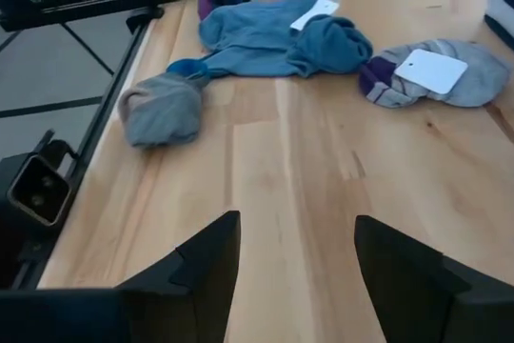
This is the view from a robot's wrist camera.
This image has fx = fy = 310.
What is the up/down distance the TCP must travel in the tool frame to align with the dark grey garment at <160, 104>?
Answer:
1.7 centimetres up
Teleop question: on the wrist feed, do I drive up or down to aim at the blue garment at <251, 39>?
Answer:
up
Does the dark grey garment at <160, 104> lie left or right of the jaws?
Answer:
left
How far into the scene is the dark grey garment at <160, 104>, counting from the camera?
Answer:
27.2 centimetres
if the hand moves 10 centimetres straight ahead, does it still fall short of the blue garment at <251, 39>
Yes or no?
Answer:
yes
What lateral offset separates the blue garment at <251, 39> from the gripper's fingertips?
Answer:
3.4 centimetres to the left
